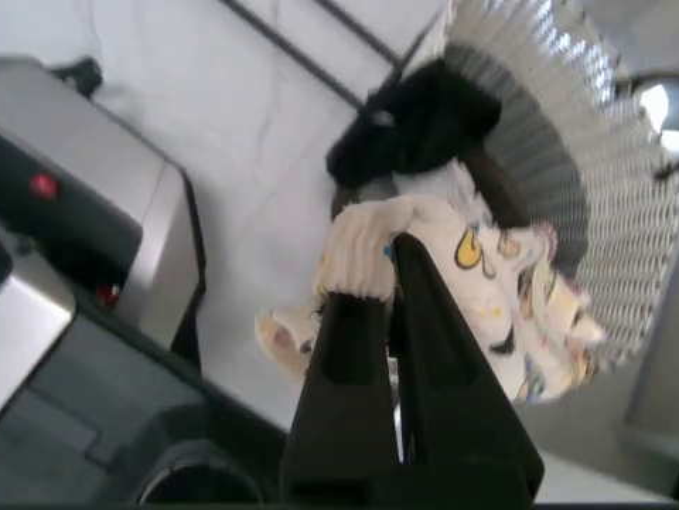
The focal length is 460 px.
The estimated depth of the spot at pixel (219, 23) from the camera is 91.2 cm.
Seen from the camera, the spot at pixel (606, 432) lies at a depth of 107.0 cm.
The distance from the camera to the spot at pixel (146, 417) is 32.9 cm.
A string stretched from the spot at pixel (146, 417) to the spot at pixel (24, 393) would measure 8.2 cm.
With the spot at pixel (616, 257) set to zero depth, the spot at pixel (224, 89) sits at 24.0 cm.
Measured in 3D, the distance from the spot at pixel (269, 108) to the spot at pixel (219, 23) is 19.4 cm.
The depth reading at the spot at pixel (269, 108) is 92.6 cm.
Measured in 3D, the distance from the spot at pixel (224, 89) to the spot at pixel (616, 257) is 75.1 cm.
